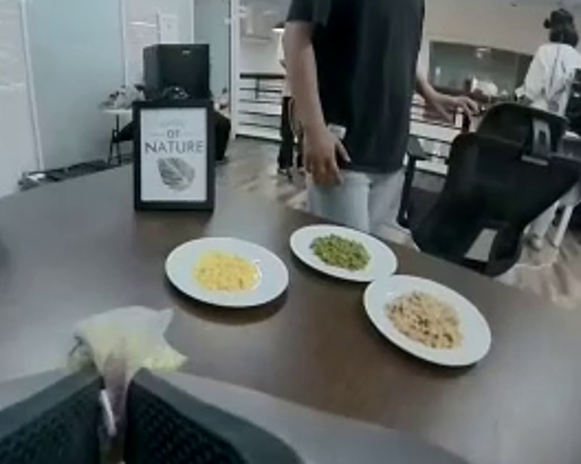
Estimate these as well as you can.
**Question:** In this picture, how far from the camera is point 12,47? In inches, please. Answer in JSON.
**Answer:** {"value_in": 70.0}

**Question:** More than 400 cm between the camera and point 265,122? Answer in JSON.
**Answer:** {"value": true}

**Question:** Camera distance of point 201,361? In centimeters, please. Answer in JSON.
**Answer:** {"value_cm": 30.6}

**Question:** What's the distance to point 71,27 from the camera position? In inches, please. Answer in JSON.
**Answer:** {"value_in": 87.3}

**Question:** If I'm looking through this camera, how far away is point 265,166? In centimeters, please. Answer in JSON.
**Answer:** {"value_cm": 386.8}

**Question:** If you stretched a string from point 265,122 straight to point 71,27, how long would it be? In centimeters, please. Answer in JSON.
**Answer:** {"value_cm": 341.2}

